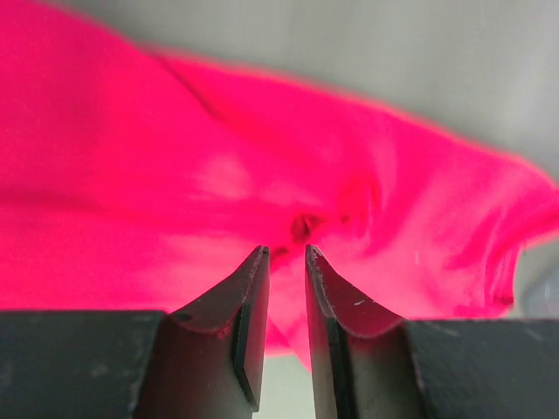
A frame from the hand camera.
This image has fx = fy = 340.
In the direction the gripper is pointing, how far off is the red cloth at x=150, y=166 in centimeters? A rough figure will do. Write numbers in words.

six centimetres

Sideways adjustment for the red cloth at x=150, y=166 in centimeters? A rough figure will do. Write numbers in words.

eight centimetres left

